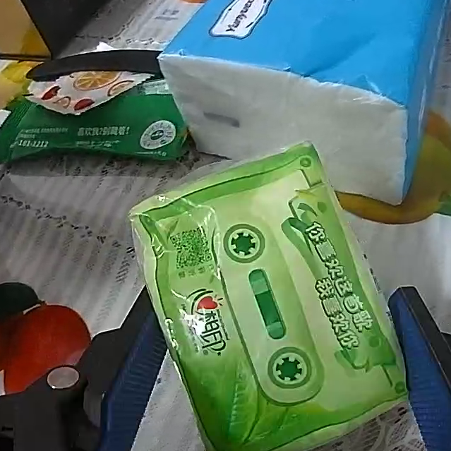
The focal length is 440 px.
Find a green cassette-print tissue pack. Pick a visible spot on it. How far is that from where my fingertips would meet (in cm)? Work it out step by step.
Where the fingertips would meet: pixel (284, 302), depth ≈ 12.9 cm
Green cassette-print tissue pack: pixel (272, 324), depth ≈ 9.6 cm
Ahead = object depth − fingertip depth = 9.6 − 12.9 = -3.3 cm
Right of the fingertips ≈ -0.3 cm
Down from the fingertips ≈ -0.4 cm
Total distance = √(ahead² + right² + down²) = √((-3.3)² + (-0.3)² + (-0.4)²) = 3.3 cm
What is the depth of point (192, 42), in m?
0.14
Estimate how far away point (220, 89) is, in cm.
14.3
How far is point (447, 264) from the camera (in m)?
0.14
